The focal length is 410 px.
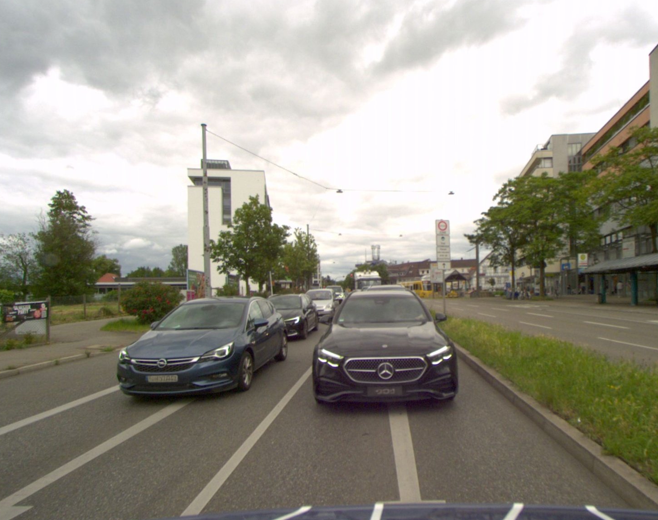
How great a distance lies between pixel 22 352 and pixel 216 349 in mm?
8896

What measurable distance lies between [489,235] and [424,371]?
140ft

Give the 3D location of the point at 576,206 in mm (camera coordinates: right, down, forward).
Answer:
(23015, -4968, 35916)

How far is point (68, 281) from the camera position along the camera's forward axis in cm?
5319

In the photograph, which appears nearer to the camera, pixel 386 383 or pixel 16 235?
pixel 386 383

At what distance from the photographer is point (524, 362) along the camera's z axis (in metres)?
6.61

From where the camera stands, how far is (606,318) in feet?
68.1

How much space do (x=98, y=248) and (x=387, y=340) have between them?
57880 millimetres

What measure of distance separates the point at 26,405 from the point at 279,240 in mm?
24850

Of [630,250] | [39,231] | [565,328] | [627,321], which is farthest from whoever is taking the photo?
[39,231]

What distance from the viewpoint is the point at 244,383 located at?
641cm

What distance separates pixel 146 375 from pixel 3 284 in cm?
5177

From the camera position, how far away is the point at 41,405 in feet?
22.4

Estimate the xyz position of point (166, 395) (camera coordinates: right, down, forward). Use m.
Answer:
(-2.07, 1.79, 5.59)

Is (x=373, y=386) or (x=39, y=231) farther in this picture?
(x=39, y=231)

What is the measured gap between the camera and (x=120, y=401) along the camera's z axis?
5824mm

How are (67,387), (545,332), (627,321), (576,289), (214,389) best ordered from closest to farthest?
(214,389) < (67,387) < (545,332) < (627,321) < (576,289)

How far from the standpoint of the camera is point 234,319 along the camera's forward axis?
914 cm

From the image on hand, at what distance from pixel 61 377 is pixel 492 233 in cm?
4503

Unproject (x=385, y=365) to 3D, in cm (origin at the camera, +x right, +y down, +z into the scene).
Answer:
(69, 122, 464)

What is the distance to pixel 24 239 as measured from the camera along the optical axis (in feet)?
171

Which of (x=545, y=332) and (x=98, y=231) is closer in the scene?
(x=545, y=332)

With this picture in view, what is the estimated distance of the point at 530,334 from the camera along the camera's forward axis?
45.7ft
